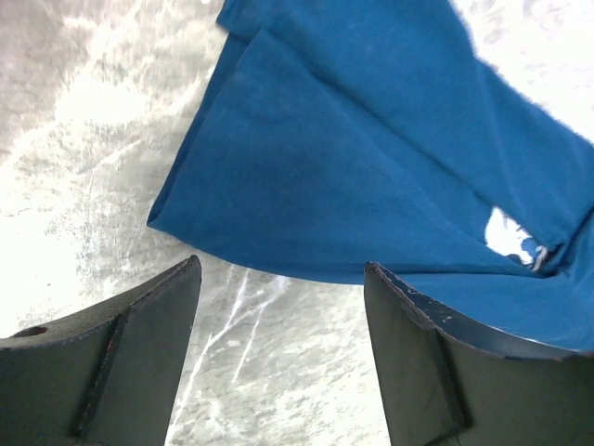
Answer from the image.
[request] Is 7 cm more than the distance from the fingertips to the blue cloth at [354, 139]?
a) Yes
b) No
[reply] b)
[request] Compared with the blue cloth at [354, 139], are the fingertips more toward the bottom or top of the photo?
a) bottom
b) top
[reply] a)
